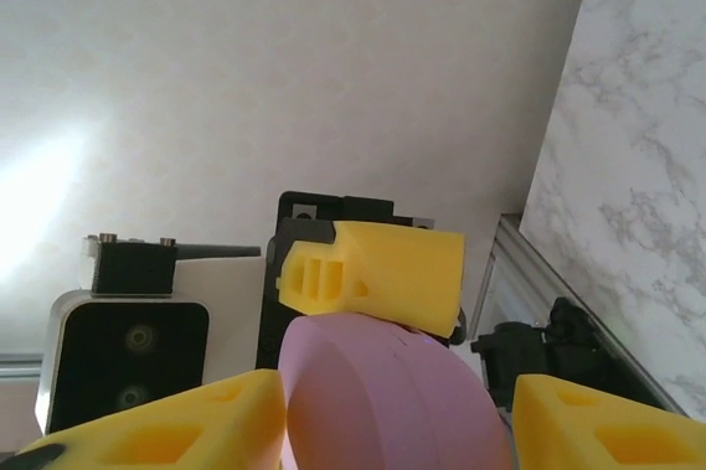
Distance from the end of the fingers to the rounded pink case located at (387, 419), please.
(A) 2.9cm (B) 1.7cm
(B)
